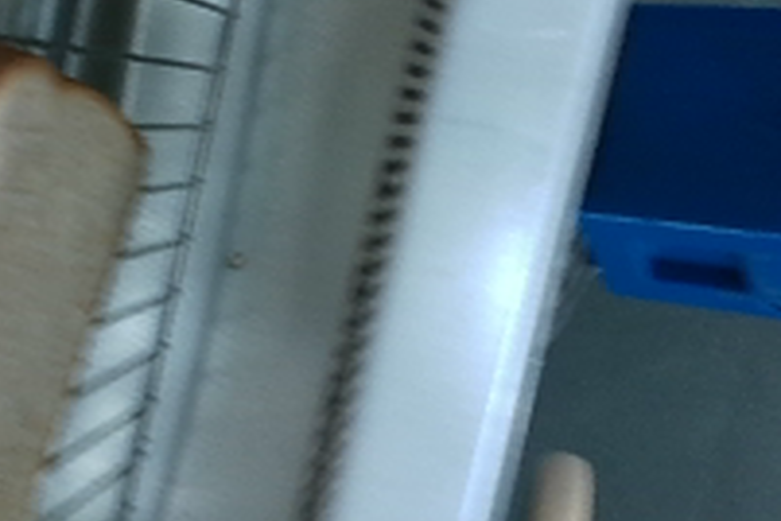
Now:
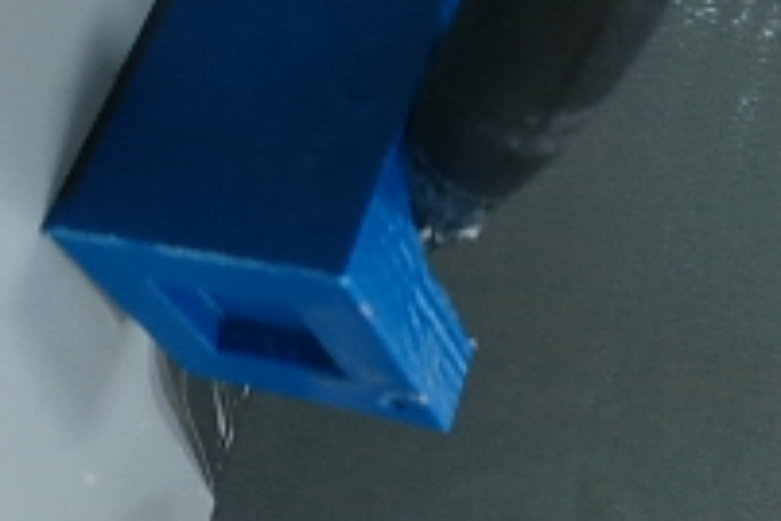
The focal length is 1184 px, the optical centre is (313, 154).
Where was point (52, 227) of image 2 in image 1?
[586, 213]
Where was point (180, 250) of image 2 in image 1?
[680, 224]
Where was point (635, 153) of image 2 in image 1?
hidden
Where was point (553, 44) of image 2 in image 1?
out of view
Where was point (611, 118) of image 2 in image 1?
hidden
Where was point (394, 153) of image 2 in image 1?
out of view
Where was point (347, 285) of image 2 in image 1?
out of view
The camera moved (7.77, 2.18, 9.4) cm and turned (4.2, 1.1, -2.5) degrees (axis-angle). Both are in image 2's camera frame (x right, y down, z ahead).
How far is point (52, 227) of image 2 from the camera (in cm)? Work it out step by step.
Same point in image 1: (586, 213)
Lens distortion: small
Without the rotation = (586, 213) rotated by (-4.2, -1.1, 2.5) degrees = (559, 311)
Parallax in x = 559 - 52 = 507 px
Pixels from centre = 559 - 313 = 246 px
Depth = (focal length * move right - pixels from centre * move ahead) / parallax = (1184 * 7.77 - 246 * 9.4) / 507 = (9199.68 - 2312.4) / 507 = 6887.28 / 507 = 13.6 cm
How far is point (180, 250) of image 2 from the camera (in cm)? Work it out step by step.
Same point in image 1: (680, 224)
Lens distortion: small
Without the rotation = (680, 224) rotated by (-4.2, -1.1, 2.5) degrees = (653, 326)
Parallax in x = 653 - 180 = 473 px
Pixels from centre = 653 - 313 = 340 px
Depth = (focal length * move right - pixels from centre * move ahead) / parallax = (1184 * 7.77 - 340 * 9.4) / 473 = (9199.68 - 3196) / 473 = 6003.68 / 473 = 12.7 cm
